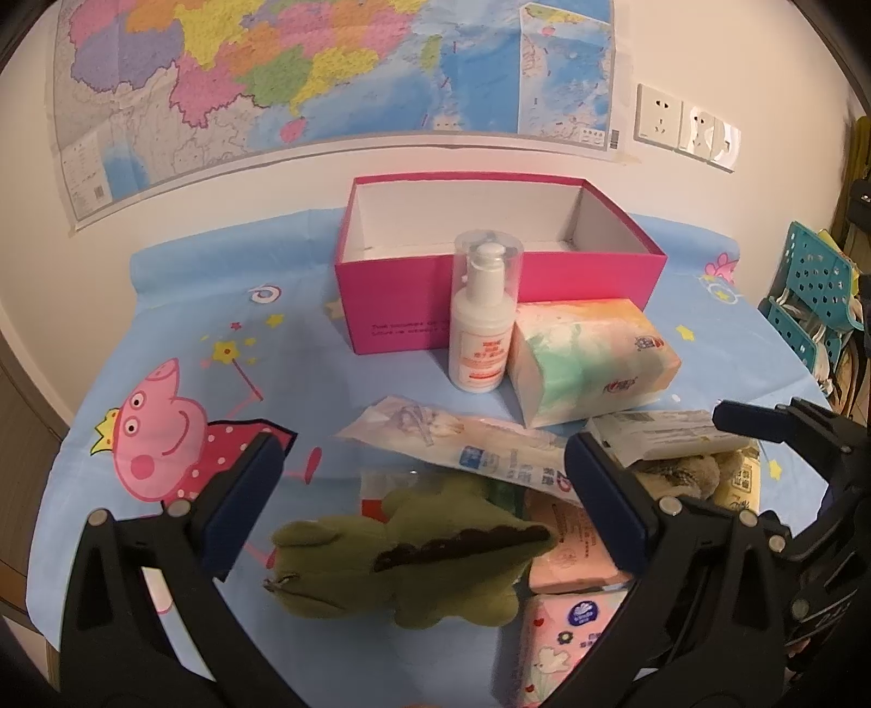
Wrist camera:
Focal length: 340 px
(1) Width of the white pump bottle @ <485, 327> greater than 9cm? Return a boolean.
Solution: false
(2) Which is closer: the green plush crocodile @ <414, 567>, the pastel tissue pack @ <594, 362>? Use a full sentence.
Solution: Looking at the green plush crocodile @ <414, 567> and the pastel tissue pack @ <594, 362>, what sits nearer the lens is the green plush crocodile.
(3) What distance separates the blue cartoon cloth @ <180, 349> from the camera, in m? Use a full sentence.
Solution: The z-distance from the camera to the blue cartoon cloth @ <180, 349> is 0.29m.
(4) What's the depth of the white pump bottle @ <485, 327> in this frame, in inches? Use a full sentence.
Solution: From the viewpoint of this photo, the white pump bottle @ <485, 327> is 8in away.
